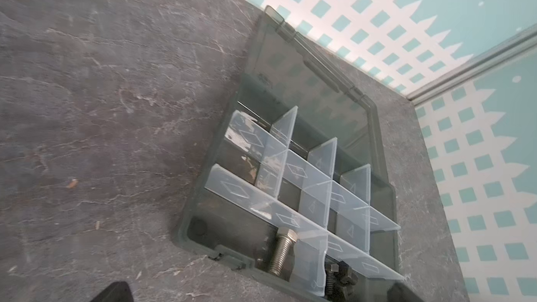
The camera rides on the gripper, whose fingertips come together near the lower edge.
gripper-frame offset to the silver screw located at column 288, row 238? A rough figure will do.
right by 4 cm, down by 13 cm, forward by 16 cm
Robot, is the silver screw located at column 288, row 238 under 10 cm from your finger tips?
no
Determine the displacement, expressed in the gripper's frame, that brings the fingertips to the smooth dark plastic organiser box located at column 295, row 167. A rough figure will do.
right by 5 cm, down by 7 cm, forward by 21 cm
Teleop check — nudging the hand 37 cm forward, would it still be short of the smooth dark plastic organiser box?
no
